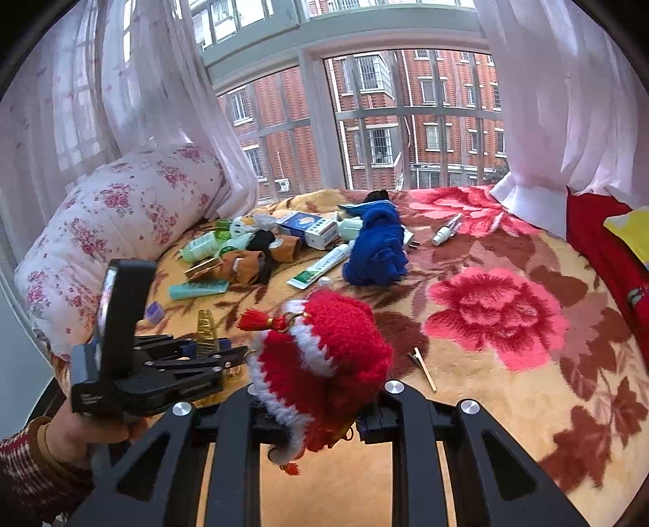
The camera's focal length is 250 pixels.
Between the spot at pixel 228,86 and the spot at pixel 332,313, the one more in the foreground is the spot at pixel 332,313.
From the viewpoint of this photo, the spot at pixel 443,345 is 24.4 centimetres away.
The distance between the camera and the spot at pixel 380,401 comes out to 8.2 centimetres.
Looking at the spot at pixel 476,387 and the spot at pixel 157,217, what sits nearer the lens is the spot at pixel 476,387.
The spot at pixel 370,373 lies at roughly 7.9 centimetres from the camera.
